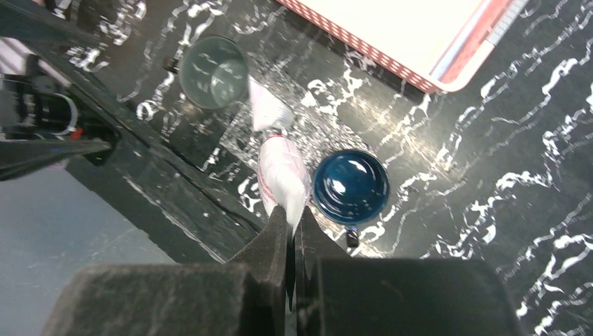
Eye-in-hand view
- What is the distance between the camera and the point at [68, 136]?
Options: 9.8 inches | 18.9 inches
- 18.9 inches
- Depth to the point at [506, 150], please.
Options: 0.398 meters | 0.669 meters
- 0.398 meters
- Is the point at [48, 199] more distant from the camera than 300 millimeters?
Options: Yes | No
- Yes
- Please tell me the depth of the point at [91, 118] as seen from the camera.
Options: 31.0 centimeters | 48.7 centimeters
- 48.7 centimeters
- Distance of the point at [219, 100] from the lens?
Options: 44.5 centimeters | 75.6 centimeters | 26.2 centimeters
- 44.5 centimeters
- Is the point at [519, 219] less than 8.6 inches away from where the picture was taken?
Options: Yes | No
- No
